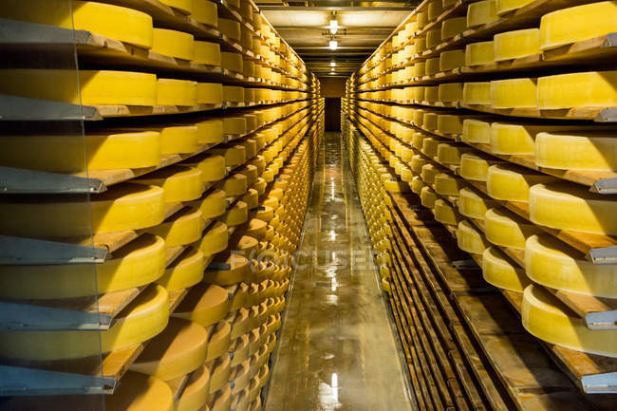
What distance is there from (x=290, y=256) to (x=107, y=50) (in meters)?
5.89

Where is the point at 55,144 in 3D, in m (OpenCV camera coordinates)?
(-0.79, -0.19, 1.64)

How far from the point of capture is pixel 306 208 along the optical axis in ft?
38.5

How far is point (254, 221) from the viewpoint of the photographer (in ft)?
16.8

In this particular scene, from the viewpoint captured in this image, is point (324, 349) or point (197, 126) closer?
point (197, 126)

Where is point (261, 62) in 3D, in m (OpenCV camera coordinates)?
(-0.53, -1.62, 5.91)

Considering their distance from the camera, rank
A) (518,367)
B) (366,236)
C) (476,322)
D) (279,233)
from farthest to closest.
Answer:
(366,236) > (279,233) > (476,322) > (518,367)

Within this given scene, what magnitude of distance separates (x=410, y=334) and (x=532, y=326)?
3036 mm

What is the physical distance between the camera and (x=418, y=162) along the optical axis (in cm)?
518

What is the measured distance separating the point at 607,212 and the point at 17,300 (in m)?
2.00

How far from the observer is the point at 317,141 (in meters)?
20.4

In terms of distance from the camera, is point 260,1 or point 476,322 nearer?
point 476,322

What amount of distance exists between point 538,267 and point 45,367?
1795mm

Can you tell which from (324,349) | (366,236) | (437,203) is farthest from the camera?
(366,236)

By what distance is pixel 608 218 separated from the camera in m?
1.82

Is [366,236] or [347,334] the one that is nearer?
[347,334]

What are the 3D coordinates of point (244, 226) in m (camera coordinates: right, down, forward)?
(-0.59, 0.19, 4.84)

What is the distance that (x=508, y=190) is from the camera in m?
2.57

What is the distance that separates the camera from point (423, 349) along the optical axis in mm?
4309

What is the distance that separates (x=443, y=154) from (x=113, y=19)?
2710 mm

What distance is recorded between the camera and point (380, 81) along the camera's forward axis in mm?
9258

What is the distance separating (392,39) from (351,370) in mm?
4967

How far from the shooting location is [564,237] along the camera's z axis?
2.08 m
